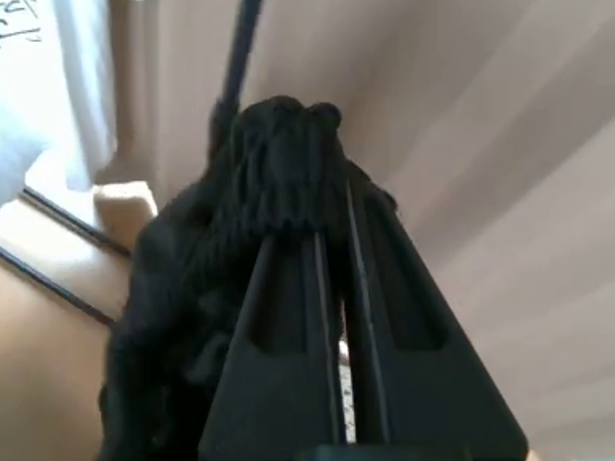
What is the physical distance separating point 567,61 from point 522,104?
0.251 feet

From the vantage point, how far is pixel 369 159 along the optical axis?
82.6 cm

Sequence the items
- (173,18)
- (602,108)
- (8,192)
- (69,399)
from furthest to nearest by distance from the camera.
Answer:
(69,399)
(8,192)
(173,18)
(602,108)

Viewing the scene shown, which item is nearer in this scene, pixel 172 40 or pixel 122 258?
pixel 172 40

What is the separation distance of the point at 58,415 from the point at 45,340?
0.567ft

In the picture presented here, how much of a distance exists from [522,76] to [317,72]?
279 mm

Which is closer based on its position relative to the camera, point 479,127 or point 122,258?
point 479,127

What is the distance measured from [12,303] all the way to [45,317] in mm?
85

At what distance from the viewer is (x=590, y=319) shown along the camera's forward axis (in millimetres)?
886

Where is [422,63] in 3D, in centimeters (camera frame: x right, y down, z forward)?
(14.4, -21.1, 65.0)

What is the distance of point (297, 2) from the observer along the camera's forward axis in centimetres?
65.3

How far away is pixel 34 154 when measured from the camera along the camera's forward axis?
98.4 centimetres

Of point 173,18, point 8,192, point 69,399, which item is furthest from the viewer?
point 69,399

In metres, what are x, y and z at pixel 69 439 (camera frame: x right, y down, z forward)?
(-0.514, 0.451, 1.113)

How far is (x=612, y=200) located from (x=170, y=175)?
86.7 centimetres

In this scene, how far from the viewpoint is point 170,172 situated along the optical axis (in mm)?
1160

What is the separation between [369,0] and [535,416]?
1082mm

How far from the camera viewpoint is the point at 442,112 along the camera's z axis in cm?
67.7

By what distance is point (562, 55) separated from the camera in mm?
565

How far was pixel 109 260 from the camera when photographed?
131.0 cm

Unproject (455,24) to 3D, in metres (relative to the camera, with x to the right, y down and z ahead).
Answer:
(0.169, -0.235, 0.587)

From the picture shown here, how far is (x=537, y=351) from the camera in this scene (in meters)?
1.040
